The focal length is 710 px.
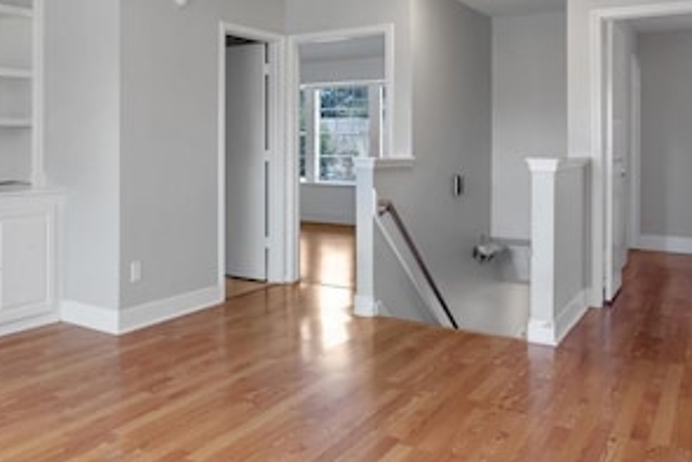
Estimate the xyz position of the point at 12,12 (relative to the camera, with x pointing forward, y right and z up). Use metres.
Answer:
(4.16, -2.13, 1.40)

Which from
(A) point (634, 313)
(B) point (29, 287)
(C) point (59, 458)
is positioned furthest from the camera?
(A) point (634, 313)

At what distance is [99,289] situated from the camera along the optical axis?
441 centimetres

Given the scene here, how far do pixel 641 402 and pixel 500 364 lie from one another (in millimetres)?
682

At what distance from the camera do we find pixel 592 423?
3434 millimetres

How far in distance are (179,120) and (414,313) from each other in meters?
2.36

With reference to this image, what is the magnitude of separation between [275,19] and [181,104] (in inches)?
57.3

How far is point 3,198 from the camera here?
404 centimetres

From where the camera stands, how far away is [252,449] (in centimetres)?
290

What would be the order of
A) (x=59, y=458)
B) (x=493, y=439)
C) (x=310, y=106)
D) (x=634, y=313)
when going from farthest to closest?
(x=310, y=106) > (x=634, y=313) > (x=493, y=439) > (x=59, y=458)

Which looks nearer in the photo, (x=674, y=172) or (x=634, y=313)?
(x=634, y=313)

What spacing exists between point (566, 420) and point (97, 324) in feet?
8.74

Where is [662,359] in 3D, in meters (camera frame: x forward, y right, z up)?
(4.45, 1.64, -0.66)

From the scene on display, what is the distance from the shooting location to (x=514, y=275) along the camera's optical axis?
25.6 ft

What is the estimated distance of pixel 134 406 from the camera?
323cm

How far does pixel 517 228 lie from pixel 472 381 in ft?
13.3

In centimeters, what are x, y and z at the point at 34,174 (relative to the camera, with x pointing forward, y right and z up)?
(444, -207, 36)

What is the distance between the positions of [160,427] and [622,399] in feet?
6.99

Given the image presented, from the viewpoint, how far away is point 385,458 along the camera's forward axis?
2.92 metres

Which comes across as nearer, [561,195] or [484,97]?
[561,195]

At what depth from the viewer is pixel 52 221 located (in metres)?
4.40

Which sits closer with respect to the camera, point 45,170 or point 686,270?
point 45,170

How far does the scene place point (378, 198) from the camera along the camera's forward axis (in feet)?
16.7
